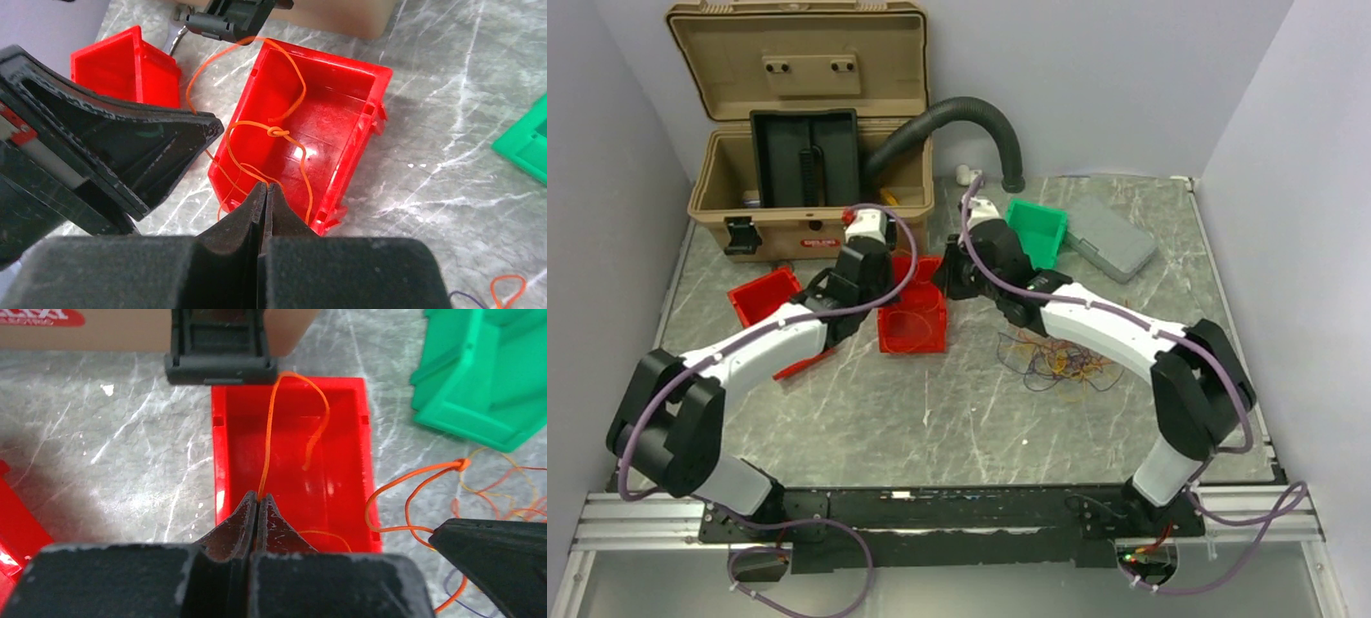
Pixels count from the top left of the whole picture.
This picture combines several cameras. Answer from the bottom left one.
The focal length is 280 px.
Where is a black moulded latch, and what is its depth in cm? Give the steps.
Pixel: (223, 347)
Edges: (170, 347), (268, 347)
Size in the image = 268 − 170 = 98 px
Actual size ≈ 4.7 cm
Distance = focal length × actual size / size in the image = 280 × 4.7 / 98 = 13.4 cm
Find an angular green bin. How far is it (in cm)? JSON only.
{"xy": [477, 386], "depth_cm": 33.4}
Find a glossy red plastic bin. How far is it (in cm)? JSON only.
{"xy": [221, 438], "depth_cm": 19.2}
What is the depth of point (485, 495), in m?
0.324
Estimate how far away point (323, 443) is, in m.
0.282
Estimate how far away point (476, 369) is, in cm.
33.6
